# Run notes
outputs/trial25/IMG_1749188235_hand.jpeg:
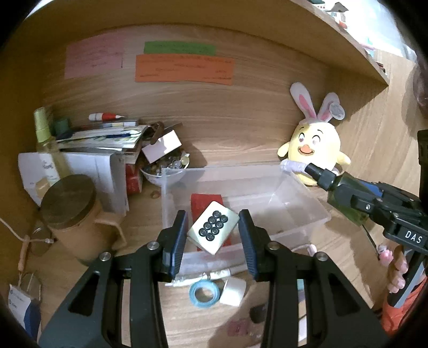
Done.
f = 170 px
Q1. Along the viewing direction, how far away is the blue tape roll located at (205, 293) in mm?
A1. 179

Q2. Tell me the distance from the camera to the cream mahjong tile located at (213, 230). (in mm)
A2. 110

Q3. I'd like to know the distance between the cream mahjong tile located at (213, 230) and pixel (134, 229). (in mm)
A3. 204

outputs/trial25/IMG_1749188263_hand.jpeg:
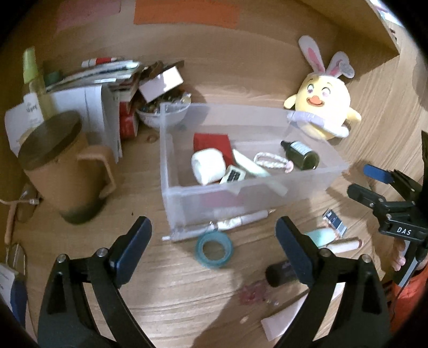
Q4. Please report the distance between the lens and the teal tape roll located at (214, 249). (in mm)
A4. 169

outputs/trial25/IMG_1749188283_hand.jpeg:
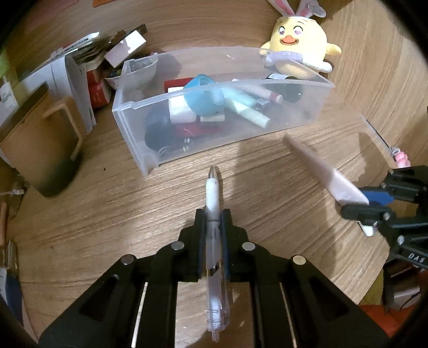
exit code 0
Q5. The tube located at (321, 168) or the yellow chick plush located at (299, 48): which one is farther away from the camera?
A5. yellow chick plush

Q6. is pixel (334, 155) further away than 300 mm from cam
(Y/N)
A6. N

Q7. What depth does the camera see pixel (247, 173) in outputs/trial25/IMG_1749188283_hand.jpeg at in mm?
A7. 158

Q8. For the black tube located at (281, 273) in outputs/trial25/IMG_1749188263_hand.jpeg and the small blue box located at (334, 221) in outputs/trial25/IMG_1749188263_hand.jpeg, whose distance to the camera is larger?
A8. small blue box

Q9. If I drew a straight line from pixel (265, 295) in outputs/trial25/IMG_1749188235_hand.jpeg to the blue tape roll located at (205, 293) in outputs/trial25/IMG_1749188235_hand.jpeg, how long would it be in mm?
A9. 87

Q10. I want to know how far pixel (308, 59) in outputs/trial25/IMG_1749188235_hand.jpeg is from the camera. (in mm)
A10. 320

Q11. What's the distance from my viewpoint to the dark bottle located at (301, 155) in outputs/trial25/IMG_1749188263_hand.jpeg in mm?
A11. 237

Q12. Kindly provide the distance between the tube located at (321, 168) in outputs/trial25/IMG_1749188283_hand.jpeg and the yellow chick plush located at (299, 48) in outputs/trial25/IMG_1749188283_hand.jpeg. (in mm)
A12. 290

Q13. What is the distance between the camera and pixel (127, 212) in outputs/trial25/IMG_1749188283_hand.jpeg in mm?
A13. 130

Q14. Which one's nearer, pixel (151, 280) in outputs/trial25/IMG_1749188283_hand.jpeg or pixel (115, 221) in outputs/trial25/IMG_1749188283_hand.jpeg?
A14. pixel (151, 280) in outputs/trial25/IMG_1749188283_hand.jpeg

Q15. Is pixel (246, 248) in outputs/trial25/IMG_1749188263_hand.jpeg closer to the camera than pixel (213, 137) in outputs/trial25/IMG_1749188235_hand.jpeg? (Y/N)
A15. Y

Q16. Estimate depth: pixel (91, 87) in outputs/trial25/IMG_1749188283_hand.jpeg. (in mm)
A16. 184

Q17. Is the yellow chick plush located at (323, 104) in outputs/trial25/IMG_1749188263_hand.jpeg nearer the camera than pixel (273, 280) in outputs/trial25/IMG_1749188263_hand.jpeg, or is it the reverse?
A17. pixel (273, 280) in outputs/trial25/IMG_1749188263_hand.jpeg

